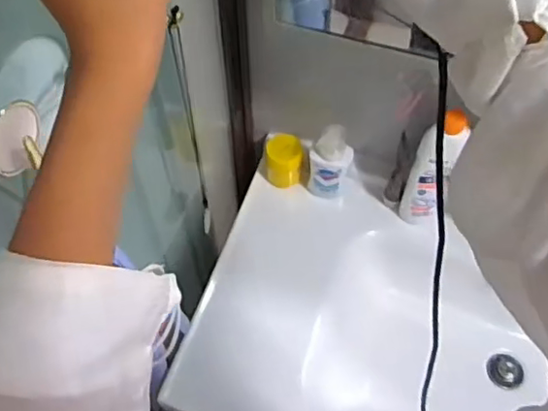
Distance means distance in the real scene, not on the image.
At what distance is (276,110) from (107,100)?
0.830 meters

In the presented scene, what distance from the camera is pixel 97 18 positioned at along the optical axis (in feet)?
0.778

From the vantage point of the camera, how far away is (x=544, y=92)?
0.889 feet

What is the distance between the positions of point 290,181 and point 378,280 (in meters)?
0.227

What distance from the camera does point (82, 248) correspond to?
27.2 centimetres

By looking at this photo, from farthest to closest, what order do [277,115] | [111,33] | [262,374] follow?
[277,115] → [262,374] → [111,33]

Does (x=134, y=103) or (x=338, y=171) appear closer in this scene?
(x=134, y=103)

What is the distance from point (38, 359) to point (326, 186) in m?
0.745

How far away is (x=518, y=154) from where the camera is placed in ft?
0.933

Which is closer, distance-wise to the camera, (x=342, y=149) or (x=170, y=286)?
(x=170, y=286)

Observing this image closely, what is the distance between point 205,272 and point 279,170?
216mm

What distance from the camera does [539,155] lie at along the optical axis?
274 mm

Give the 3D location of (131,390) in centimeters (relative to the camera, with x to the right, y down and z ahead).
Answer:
(-7.5, 9.8, 31.1)

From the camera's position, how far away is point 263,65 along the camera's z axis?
1.055 metres

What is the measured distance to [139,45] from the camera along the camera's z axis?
0.812 ft

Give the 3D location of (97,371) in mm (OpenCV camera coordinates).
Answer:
(-83, 78, 274)

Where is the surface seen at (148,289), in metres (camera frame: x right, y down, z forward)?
(-0.063, 0.042, 0.297)

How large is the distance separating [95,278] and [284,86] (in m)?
0.805

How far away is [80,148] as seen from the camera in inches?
10.02

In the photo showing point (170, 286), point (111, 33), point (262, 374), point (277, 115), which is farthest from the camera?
point (277, 115)

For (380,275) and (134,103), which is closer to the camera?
(134,103)

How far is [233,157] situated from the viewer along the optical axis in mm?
1015

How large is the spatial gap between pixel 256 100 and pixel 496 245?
822 millimetres
